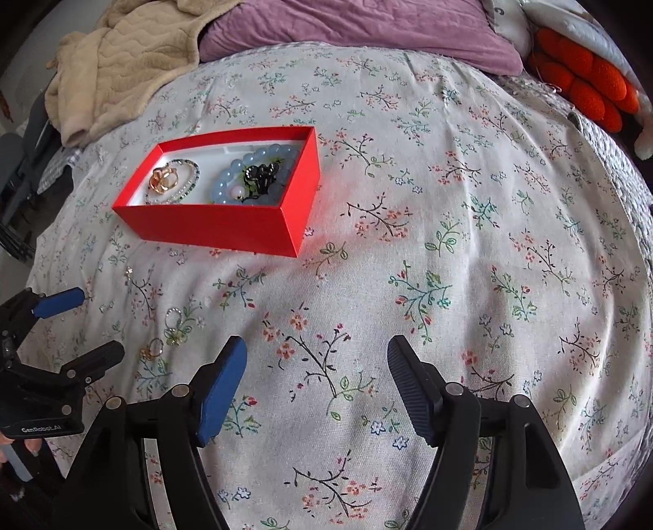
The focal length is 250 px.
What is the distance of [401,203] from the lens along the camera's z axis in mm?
199

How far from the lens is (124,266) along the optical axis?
20.6 cm

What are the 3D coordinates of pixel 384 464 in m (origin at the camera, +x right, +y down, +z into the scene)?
(0.039, 0.113, 0.115)

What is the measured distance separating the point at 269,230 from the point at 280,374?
0.094 m

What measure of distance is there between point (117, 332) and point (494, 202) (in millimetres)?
376

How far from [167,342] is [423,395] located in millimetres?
185

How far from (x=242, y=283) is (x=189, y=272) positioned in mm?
53

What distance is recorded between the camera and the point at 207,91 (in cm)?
30.5

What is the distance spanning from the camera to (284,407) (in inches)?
5.49

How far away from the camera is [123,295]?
0.193m

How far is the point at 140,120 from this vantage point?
1.096 feet

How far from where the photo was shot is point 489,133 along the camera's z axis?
0.222 meters

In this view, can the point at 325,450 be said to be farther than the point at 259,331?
No

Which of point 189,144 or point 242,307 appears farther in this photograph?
point 189,144

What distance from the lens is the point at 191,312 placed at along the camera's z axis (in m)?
0.177

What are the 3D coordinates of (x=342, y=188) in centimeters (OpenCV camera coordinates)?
(2.0, -7.7, 21.4)

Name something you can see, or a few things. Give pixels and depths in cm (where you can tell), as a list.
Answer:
- orange plush toy [583, 85]
- small gold earring [128, 275]: 20.0 cm
- pale blue bead bracelet [244, 183]
- silver ring [174, 314]
- purple pillow [367, 24]
- gold ring [163, 179]

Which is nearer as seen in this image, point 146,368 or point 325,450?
point 325,450
